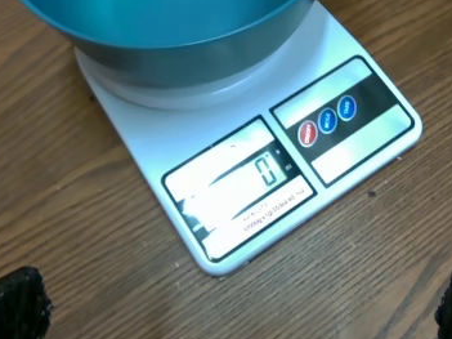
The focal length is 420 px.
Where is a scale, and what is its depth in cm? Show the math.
Location: (253, 145)
Edge pixels: (141, 169), (355, 39)
Size in pixels = √((355 - 141)² + (169 - 39)²) = 250 px
Actual size ≈ 15.1 cm
Distance from the camera = focal length × actual size / size in pixels = 420 × 15.1 / 250 = 25.4 cm
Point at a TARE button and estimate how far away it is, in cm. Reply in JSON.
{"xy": [347, 105], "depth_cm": 24.7}
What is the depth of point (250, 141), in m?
0.24
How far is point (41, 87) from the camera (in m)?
0.28
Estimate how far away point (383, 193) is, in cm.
24.4
